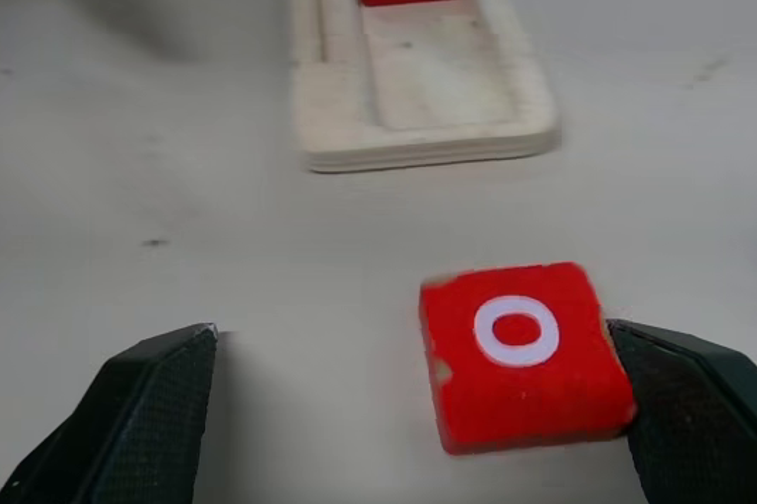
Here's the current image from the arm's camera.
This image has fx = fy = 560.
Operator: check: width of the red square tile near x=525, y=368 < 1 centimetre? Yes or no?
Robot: No
